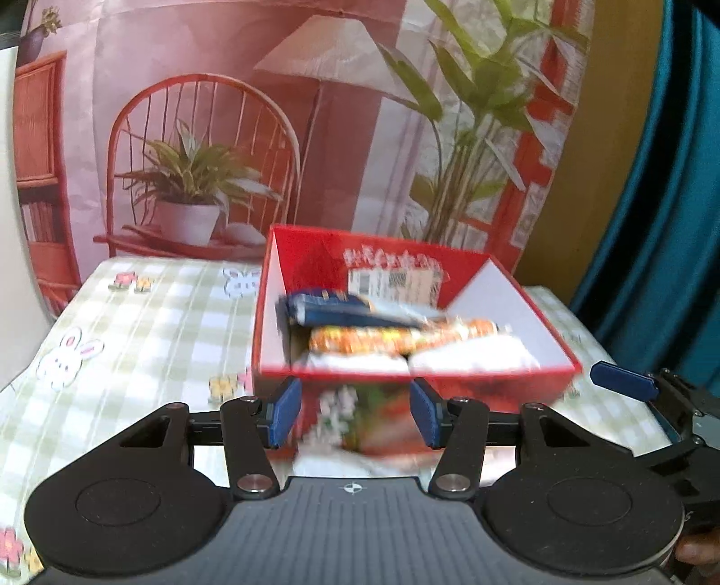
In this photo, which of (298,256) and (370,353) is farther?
(298,256)

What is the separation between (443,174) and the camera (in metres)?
0.593

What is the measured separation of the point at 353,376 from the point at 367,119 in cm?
48.2

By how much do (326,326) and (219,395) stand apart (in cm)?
14.2

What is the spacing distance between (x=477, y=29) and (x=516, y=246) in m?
0.474

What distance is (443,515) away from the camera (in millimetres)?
51

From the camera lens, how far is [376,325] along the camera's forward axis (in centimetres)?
31.9

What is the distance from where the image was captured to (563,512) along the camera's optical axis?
0.043m

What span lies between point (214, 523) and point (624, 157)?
0.965 m

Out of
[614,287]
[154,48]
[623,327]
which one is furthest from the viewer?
[614,287]

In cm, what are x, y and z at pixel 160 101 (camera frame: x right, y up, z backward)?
(-35.5, 37.3, -45.8)

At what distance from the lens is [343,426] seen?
25.7cm

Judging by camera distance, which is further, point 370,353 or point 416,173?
point 416,173

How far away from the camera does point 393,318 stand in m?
0.323

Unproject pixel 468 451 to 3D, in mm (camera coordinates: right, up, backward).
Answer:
(28, -36, -74)

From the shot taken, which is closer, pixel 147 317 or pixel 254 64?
pixel 147 317

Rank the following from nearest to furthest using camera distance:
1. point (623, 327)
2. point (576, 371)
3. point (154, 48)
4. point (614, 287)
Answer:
1. point (576, 371)
2. point (154, 48)
3. point (623, 327)
4. point (614, 287)

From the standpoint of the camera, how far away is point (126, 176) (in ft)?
1.744

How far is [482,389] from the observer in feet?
0.839

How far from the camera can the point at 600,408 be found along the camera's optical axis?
40.5cm

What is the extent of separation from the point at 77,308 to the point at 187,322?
0.191 m

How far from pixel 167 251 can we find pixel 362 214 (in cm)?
42.1

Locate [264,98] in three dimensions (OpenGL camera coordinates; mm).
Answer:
(-155, 355, -488)
